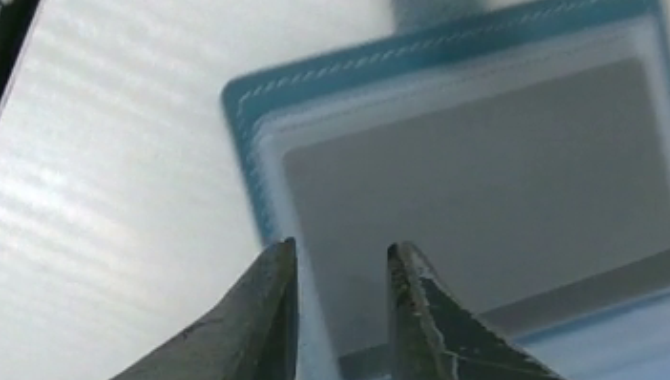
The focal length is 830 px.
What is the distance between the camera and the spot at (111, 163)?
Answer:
about 18.0 centimetres
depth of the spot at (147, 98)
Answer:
about 18.0 centimetres
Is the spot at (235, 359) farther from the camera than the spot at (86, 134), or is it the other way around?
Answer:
the spot at (86, 134)
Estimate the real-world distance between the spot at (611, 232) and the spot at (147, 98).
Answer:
about 10.8 centimetres
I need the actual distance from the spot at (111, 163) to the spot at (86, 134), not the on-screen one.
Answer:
about 0.8 centimetres
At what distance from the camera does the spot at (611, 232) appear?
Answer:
about 18.8 centimetres
